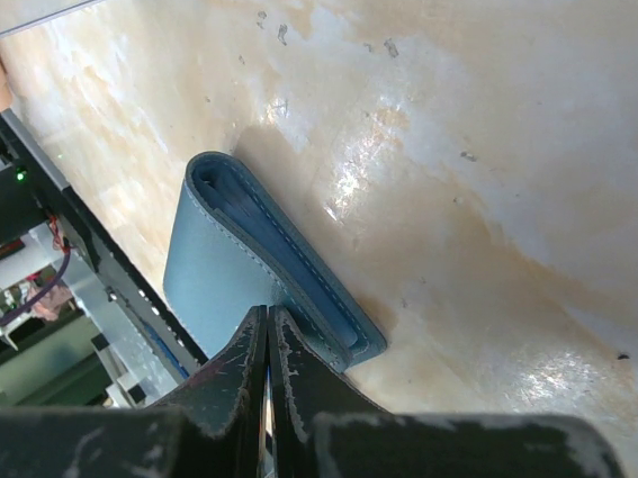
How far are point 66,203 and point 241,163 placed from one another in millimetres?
334

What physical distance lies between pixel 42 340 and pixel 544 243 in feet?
20.377

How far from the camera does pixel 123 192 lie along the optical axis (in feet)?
0.874

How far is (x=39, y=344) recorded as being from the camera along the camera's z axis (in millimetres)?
5275

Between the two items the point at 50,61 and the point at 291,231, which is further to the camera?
the point at 50,61

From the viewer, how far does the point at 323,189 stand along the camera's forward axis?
120 mm

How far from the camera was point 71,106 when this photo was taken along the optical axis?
25.3 centimetres

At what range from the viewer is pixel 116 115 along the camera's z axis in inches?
8.10

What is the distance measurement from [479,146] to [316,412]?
1.95 inches

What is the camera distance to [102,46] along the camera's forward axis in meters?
0.176

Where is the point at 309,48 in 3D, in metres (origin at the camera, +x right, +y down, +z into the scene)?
(-0.002, -0.038, 0.097)

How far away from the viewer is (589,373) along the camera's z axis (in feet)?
0.293

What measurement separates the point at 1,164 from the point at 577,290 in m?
0.563

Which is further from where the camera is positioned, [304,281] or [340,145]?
[304,281]

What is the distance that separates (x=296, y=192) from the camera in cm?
13.0

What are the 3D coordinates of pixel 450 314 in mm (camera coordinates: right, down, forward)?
(29, 17, 109)

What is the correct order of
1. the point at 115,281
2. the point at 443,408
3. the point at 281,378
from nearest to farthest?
the point at 281,378 < the point at 443,408 < the point at 115,281

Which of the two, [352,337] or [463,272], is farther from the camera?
[352,337]

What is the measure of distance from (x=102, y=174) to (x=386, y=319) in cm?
21.7

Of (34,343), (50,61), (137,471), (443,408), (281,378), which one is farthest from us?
(34,343)

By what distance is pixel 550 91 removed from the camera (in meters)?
0.068

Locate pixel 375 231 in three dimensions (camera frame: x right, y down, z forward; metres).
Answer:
(0.013, -0.002, 0.114)
